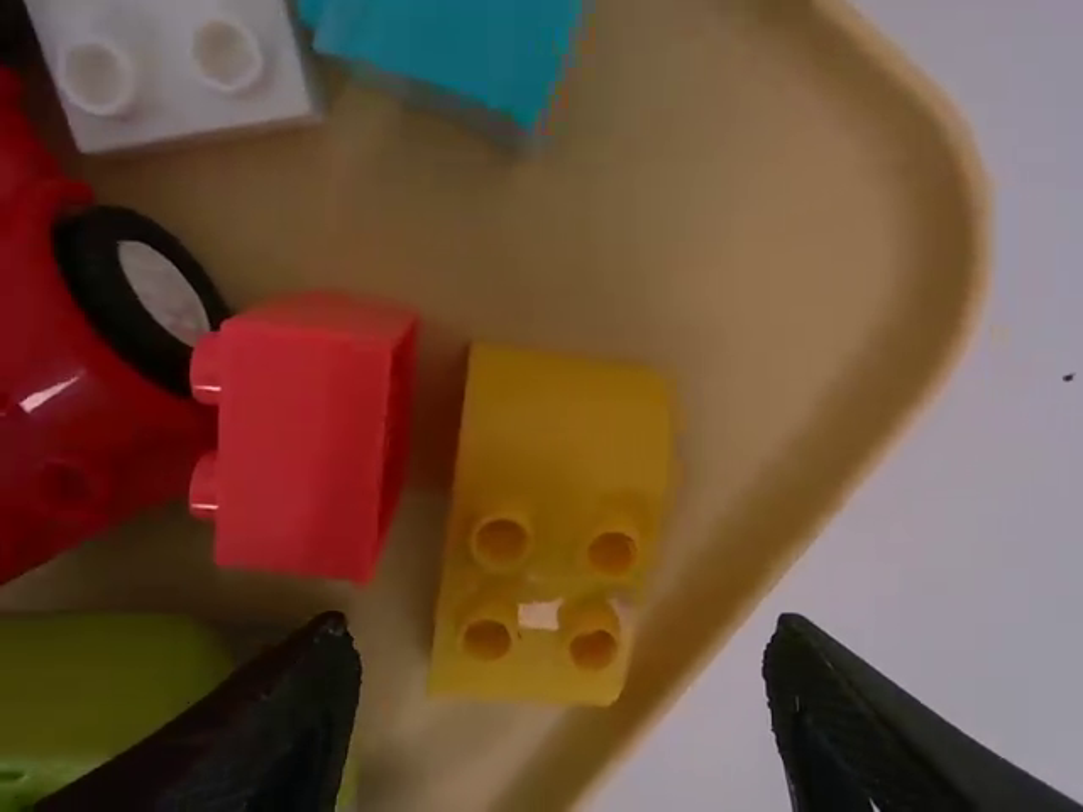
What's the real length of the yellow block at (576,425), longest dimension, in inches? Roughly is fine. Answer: 2 in
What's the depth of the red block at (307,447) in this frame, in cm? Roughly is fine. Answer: 8 cm
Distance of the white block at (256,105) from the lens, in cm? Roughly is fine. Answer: 9 cm
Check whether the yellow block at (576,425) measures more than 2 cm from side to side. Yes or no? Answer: yes
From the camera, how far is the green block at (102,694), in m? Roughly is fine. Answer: 0.08 m
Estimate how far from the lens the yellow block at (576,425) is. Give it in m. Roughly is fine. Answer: 0.10 m
